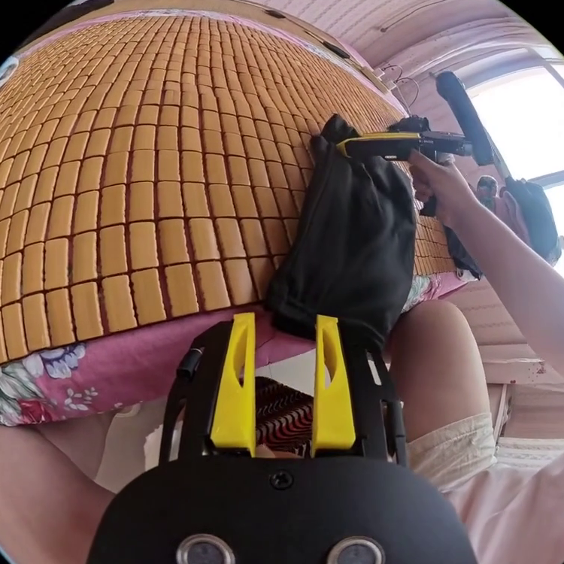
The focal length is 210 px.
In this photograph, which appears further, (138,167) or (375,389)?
(138,167)

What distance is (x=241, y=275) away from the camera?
0.200 m

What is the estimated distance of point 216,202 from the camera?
0.205 meters

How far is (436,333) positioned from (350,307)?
0.264 m

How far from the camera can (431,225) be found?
0.542 metres

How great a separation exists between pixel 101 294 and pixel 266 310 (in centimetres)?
15.1

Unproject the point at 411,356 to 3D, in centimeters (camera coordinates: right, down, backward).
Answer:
(26.0, 14.0, -35.7)

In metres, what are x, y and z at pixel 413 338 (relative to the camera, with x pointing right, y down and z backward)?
(0.277, 0.111, -0.381)

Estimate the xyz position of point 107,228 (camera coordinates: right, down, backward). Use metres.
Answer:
(-0.149, -0.051, -0.145)

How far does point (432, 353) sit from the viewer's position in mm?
325

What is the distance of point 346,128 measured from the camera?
13.07 inches

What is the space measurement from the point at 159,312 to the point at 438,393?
0.406 metres

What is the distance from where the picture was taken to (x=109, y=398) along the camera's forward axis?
0.425 ft

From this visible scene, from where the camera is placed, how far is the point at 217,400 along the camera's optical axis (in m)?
0.067

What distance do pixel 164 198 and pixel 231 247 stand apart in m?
0.082

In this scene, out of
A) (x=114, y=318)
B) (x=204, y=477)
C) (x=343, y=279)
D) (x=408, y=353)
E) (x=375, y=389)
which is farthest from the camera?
(x=408, y=353)

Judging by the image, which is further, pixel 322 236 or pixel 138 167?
pixel 322 236

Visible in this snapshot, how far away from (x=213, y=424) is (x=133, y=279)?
143 mm

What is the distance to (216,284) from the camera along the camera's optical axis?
0.186m

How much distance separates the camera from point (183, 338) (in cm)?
16.5

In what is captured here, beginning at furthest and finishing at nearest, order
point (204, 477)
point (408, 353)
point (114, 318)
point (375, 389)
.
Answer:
point (408, 353)
point (114, 318)
point (375, 389)
point (204, 477)

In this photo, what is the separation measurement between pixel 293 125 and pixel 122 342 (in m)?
0.383

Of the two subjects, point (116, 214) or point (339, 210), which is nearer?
point (116, 214)
